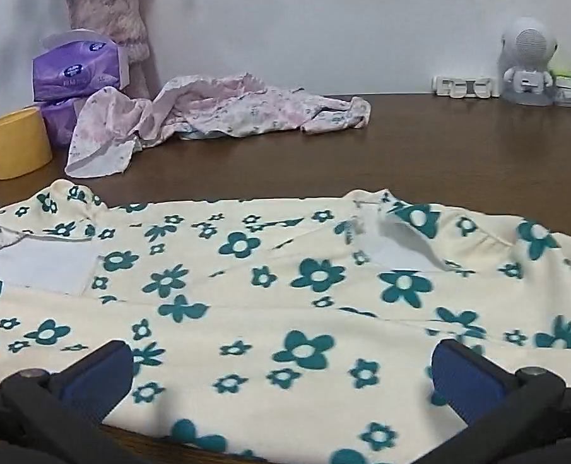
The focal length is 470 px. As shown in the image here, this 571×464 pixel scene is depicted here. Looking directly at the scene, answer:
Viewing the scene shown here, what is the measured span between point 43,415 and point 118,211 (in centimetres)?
34.3

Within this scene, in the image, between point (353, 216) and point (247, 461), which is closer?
point (247, 461)

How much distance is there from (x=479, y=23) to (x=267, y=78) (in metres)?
0.37

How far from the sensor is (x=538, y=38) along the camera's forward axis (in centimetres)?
57.6

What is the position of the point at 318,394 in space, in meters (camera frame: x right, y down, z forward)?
(0.014, 0.066, 0.184)

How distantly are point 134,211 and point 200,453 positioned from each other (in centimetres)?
25.9

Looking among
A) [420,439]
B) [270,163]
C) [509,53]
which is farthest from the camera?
[509,53]

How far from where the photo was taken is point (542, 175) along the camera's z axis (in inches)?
15.25

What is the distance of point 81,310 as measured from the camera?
0.841ft

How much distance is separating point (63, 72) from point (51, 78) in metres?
0.02

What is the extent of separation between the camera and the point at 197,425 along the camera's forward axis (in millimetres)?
172

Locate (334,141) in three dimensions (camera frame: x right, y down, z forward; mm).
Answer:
(54, -101, 520)

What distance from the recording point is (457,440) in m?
0.07

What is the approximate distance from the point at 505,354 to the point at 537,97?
0.58 meters

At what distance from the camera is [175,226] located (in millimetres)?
349

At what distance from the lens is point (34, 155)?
22.42 inches

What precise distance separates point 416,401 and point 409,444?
0.82 inches

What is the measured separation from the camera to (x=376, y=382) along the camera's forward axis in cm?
18.9

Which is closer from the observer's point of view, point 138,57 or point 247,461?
point 247,461

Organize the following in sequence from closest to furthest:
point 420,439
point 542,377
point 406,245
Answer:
point 542,377 → point 420,439 → point 406,245

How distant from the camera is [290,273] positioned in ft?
0.93

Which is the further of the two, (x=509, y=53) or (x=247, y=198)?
(x=509, y=53)

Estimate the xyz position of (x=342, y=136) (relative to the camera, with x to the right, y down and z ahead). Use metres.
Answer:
(0.066, -0.111, 0.536)
